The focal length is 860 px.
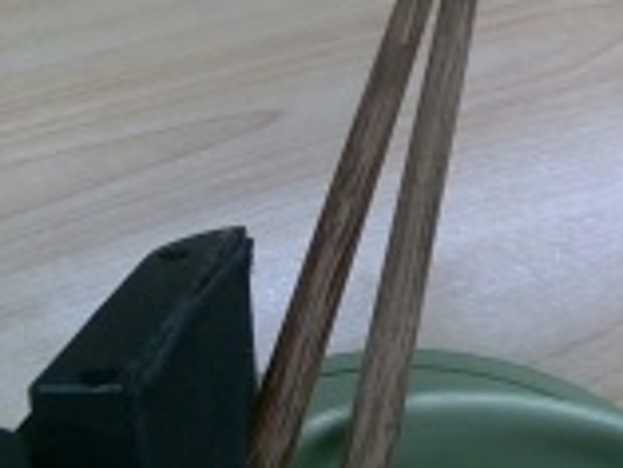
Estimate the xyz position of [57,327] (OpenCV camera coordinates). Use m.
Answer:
(-0.051, 0.019, 0.182)

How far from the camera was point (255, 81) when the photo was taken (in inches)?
7.94

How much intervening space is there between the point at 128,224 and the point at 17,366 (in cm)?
3.6

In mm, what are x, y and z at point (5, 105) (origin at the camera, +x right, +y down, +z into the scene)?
(-68, -29, 204)

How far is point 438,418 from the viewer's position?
103mm

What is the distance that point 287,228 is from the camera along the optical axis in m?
0.187

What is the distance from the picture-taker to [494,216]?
0.184 metres

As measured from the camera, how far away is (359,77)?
7.87 inches

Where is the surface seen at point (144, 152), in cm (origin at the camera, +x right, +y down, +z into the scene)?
(-3.6, -1.8, 19.7)

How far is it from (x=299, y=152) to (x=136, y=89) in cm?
4.1

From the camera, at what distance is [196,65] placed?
8.04 inches

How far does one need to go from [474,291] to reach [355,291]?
2.5 cm

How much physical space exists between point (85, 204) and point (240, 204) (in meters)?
0.033

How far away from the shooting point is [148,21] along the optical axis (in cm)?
21.0

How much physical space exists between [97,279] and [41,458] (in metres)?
0.117

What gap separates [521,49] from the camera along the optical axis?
0.200 m

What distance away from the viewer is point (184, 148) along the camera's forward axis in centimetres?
19.6
